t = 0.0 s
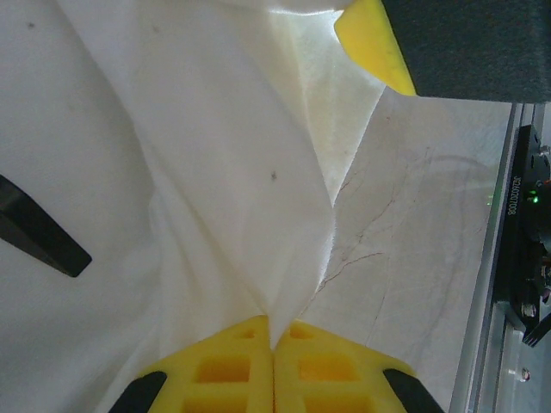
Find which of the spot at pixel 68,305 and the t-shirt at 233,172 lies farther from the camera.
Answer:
the t-shirt at 233,172
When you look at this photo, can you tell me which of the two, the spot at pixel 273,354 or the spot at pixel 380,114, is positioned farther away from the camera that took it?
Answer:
the spot at pixel 380,114
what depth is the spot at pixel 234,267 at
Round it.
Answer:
about 4 inches
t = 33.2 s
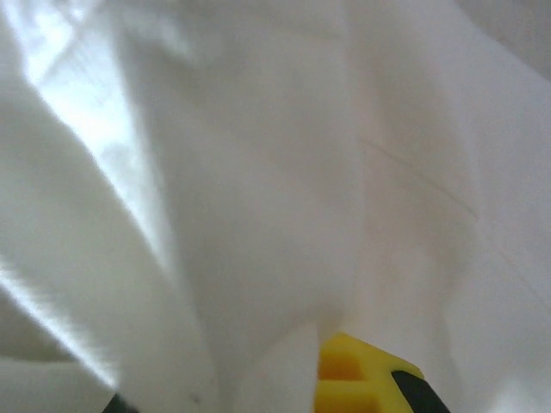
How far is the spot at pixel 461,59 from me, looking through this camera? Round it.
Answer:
about 5 inches
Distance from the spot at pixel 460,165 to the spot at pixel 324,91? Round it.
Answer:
about 3 inches
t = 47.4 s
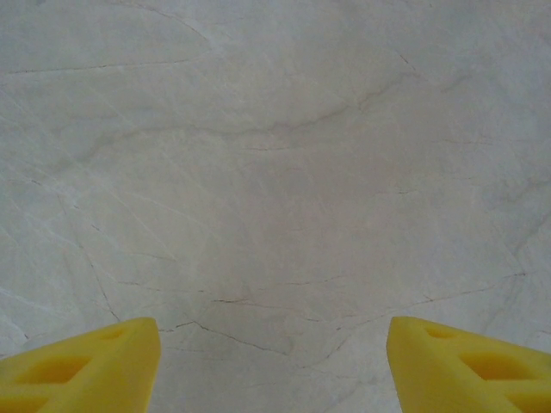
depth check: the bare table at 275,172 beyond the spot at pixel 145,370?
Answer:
yes
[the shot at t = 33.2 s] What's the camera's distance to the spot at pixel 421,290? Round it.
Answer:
about 5 inches
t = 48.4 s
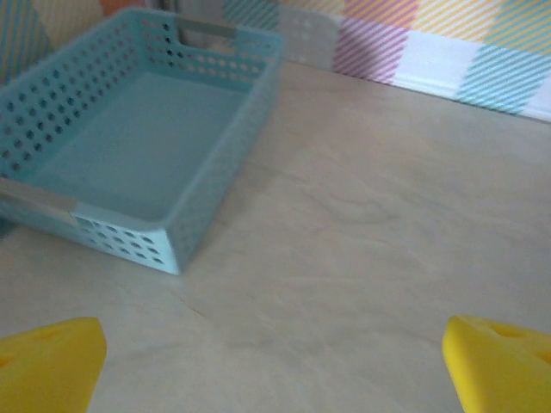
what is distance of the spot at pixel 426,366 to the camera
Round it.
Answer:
about 10 inches
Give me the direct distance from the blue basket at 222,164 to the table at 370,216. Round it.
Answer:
about 6 inches
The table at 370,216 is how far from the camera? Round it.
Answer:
about 13 inches
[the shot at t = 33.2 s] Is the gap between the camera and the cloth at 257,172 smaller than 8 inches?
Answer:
yes
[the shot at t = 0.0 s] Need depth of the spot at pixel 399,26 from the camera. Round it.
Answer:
about 3 inches
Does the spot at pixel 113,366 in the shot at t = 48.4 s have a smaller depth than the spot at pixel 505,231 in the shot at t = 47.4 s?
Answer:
yes
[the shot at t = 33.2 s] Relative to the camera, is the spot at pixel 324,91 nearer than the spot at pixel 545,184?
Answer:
yes
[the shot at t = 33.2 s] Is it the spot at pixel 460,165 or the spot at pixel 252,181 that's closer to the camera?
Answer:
the spot at pixel 252,181
